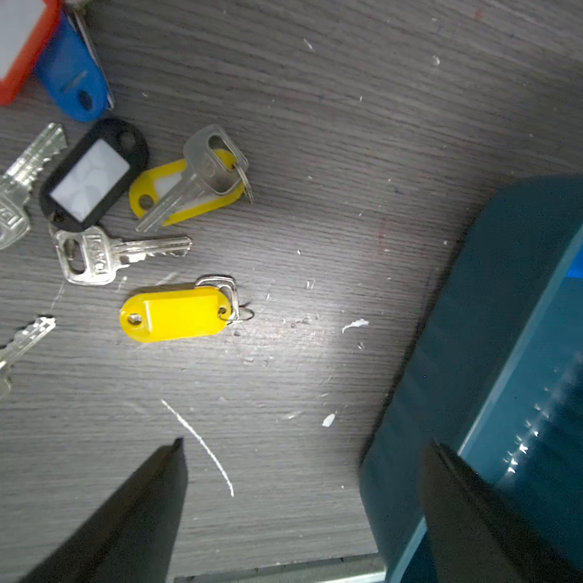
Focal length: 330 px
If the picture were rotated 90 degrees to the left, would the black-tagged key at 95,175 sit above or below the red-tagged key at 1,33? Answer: above
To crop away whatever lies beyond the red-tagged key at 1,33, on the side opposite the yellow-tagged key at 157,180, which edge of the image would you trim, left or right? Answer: left
